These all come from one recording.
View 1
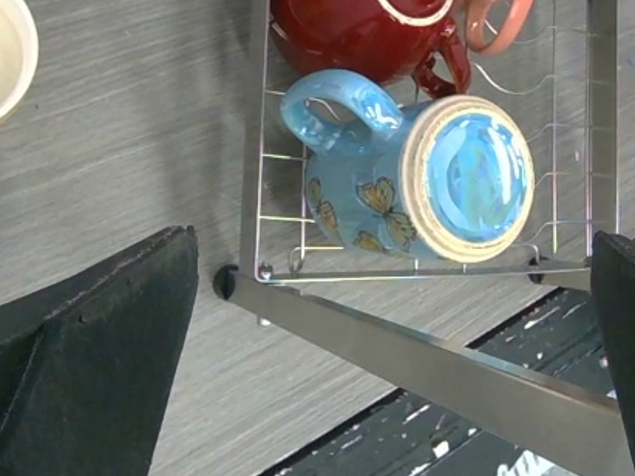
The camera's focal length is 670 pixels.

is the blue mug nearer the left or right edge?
right
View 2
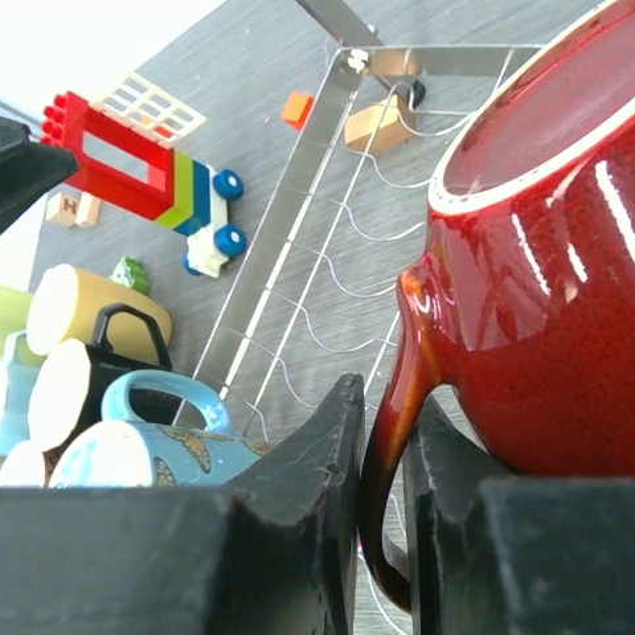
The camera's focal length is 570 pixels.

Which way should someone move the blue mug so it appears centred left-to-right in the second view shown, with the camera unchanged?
right
